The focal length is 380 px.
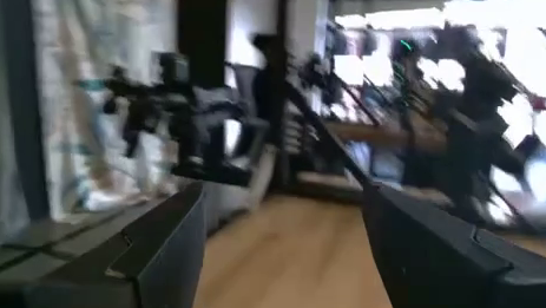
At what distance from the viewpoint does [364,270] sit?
531 mm

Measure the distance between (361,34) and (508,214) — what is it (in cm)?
316.1

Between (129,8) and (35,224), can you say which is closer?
(35,224)

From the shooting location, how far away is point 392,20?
3811 mm

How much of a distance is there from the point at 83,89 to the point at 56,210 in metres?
0.87

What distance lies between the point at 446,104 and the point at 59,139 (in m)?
2.66

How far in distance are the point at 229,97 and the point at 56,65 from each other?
2011 millimetres

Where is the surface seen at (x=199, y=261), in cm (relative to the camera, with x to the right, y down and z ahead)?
(-1.9, 2.7, 9.7)

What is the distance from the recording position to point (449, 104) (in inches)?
22.81

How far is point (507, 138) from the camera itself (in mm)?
531

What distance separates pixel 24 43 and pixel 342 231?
2.40 m

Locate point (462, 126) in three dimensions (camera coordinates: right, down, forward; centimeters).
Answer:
(27.3, -4.0, 56.1)

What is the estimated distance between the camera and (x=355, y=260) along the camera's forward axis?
1.837 ft

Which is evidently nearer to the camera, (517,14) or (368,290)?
(368,290)

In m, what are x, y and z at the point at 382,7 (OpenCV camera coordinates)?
(1.096, -1.466, 3.818)

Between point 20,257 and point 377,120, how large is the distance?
215.0 centimetres

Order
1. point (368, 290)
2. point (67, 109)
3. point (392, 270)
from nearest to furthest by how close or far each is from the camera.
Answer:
point (392, 270) → point (368, 290) → point (67, 109)

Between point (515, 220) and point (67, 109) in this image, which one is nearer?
point (515, 220)

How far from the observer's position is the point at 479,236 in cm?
7.3

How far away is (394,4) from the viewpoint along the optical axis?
378.8 centimetres

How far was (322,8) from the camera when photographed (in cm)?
382.1

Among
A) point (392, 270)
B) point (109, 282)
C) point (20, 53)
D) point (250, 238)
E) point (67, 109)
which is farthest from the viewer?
point (67, 109)

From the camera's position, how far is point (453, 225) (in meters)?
0.08
